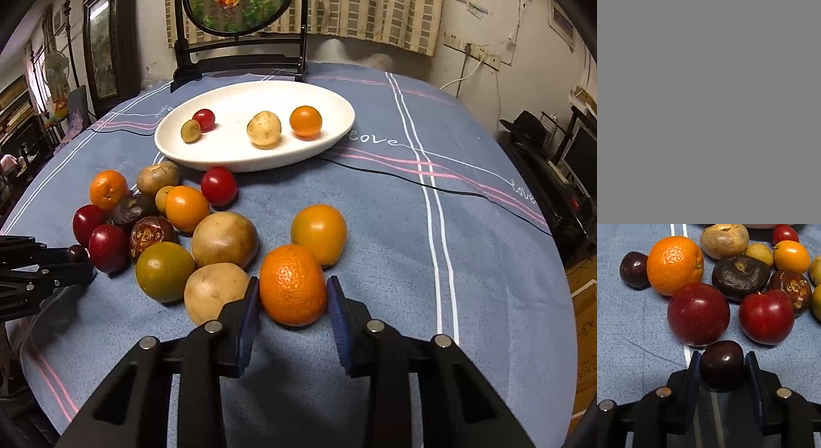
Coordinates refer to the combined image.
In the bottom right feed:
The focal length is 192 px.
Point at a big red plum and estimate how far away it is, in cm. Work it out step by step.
Position in the image: (698, 312)
Endpoints: (672, 296), (724, 333)
Apparent span = sqrt((724 - 672)^2 + (333 - 296)^2) = 64 px
Actual span: about 3.9 cm
Depth = focal length * actual span / apparent span = 192 * 3.9 / 64 = 11.7 cm
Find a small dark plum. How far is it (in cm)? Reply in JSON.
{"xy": [721, 365], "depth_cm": 10.5}
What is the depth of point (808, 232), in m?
0.24
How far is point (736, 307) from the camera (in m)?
0.15
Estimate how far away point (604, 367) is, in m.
0.11
